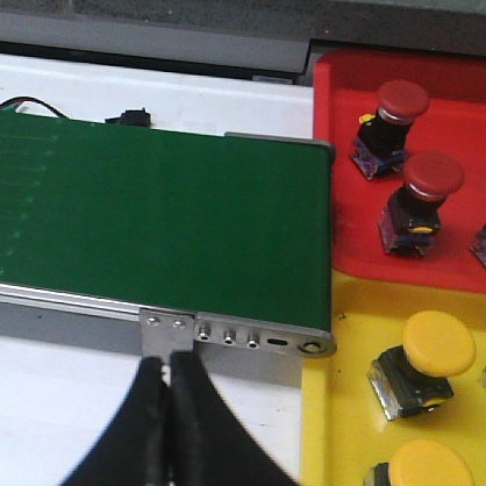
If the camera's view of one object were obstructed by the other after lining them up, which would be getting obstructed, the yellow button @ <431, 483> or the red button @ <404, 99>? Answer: the red button
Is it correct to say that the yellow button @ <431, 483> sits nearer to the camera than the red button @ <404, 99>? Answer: yes
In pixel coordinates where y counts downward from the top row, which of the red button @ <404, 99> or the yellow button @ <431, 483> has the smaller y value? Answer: the red button
